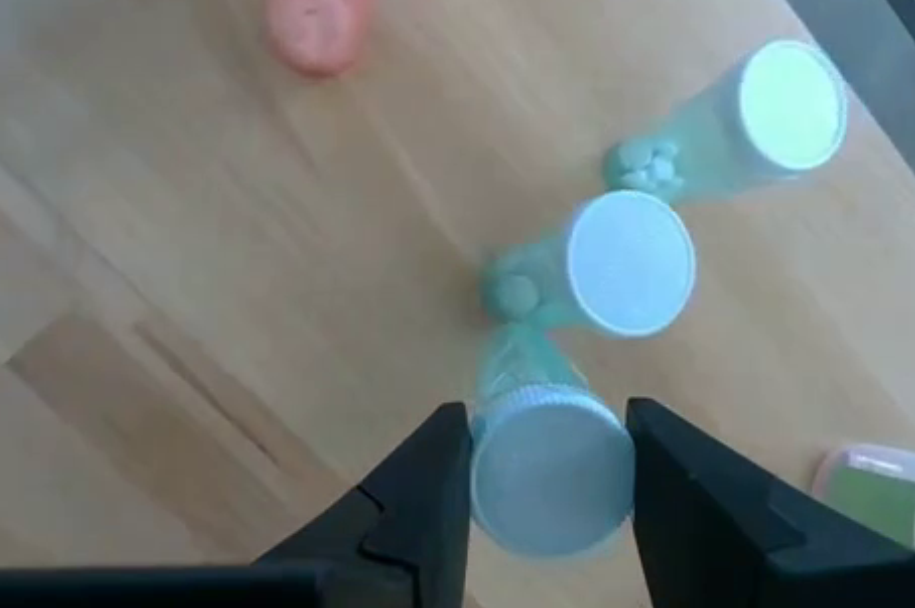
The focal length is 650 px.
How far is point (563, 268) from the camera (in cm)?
11.6
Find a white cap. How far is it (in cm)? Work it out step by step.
Position in the image: (553, 466)
Edge pixels: (553, 385), (553, 556)
Size in pixels = 556 - 385 = 171 px
Physical size ~ 2.5 cm
Depth = focal length * physical size / size in pixels = 650 * 2.5 / 171 = 9.5 cm
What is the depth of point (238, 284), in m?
0.155
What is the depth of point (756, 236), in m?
0.197
